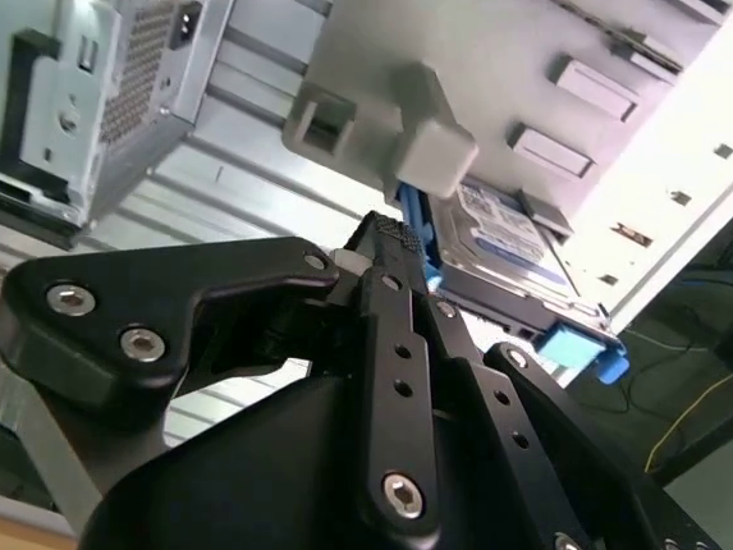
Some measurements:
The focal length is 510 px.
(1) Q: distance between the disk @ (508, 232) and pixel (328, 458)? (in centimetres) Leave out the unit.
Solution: 25.0
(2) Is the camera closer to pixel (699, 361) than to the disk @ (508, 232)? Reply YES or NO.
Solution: NO
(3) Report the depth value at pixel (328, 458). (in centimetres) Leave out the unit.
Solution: 7.3
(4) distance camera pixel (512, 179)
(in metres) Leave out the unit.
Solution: 0.362
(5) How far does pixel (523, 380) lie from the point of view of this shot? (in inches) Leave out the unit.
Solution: 4.4
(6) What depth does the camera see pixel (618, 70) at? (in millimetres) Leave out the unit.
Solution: 321
